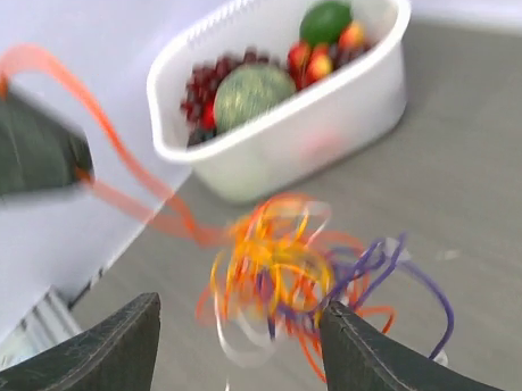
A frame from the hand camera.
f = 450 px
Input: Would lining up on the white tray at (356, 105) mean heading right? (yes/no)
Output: yes
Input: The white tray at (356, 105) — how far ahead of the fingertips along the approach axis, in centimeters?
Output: 39 centimeters
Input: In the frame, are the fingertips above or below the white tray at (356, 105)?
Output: below
